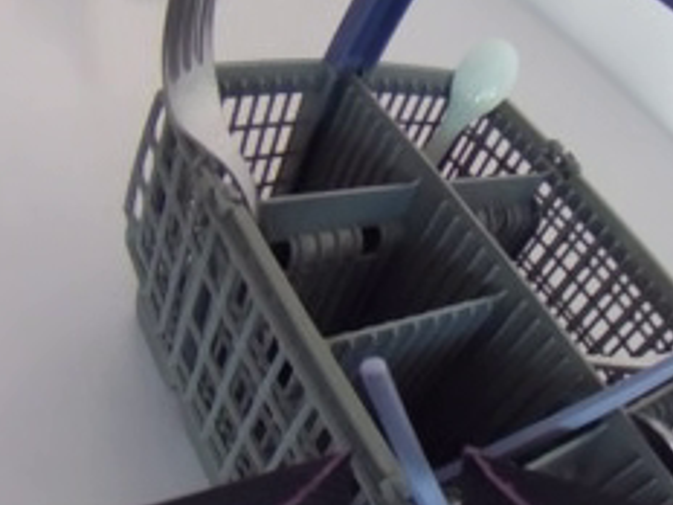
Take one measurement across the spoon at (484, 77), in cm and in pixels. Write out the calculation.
Physical span ≈ 4.7 cm
Opposite edges: (436, 126), (512, 50)
Apparent span = √((512 - 436)² + (126 - 50)²) = 107 px
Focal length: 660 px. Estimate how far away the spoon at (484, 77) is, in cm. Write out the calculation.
Depth = focal length × physical span / apparent span = 660 × 4.7 / 107 = 29.0 cm
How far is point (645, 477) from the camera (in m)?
0.175
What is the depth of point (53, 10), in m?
0.398
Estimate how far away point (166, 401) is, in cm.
25.2
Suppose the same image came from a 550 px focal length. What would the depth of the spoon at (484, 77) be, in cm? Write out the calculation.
Depth = focal length × physical span / apparent span = 550 × 4.7 / 107 = 24.2 cm
